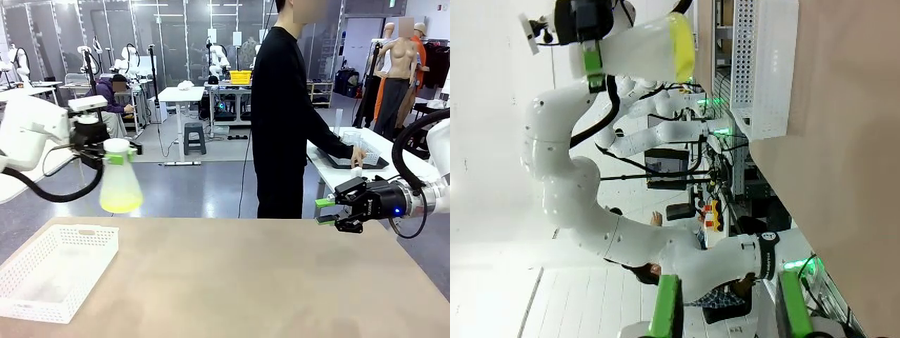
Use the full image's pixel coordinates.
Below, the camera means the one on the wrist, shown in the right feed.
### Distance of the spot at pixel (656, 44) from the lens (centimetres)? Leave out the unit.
50.2

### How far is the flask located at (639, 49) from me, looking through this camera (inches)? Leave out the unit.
19.9

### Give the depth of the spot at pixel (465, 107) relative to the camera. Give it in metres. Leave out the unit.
3.992

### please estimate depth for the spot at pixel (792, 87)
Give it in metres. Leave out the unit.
0.679

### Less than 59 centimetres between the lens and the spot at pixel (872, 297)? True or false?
True

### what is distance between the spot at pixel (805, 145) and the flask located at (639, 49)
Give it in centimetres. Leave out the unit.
32.9

